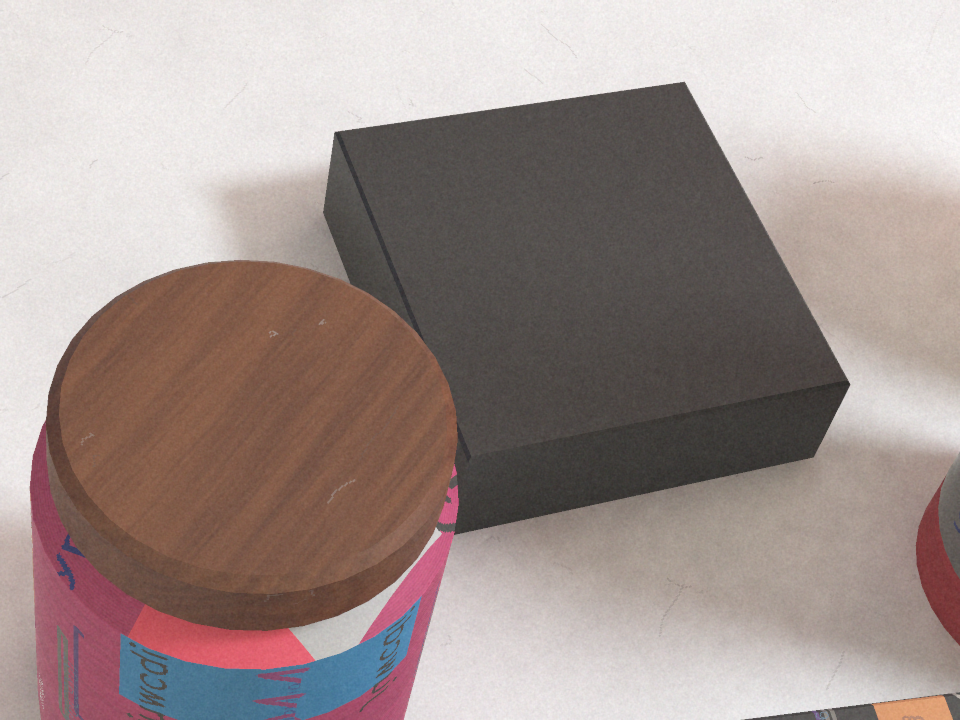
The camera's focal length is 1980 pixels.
Input: How far away from the viewer does pixel (430, 356) sit? Answer in m. Digits only.
Output: 0.324
Input: What's the z-distance of the jar located at (240, 502) from the camera? Answer in m. Digits only.
Output: 0.301
Input: Is the box located at (585, 297) more than 0.7 m from where the picture was taken?
Output: nope
Input: Find which of pixel (375, 501) and pixel (910, 415) lies farther from the camera.
Output: pixel (910, 415)
Input: I wonder if pixel (433, 425) is further away from the camera than pixel (398, 280).
Output: nope
